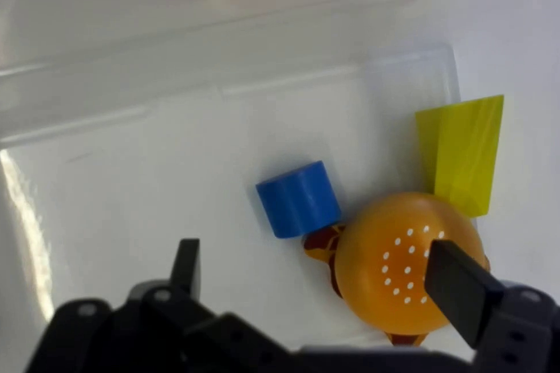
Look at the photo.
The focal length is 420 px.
If the blue cylinder at [297, 193] started tipping sideways toward the flat-faced yellow-green block at [457, 126], which side of the blue cylinder at [297, 193], right or left as the camera sees it, would need a brace? Format: JSON
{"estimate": "right"}

Would a robot that believes the flat-faced yellow-green block at [457, 126] is further right than the blue cylinder at [297, 193] in this view be mistaken? Format: JSON
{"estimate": "no"}

If you read the image row by row starting at the bottom edge, which of the blue cylinder at [297, 193] or the flat-faced yellow-green block at [457, 126] comes up first? Format: JSON
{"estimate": "the blue cylinder"}

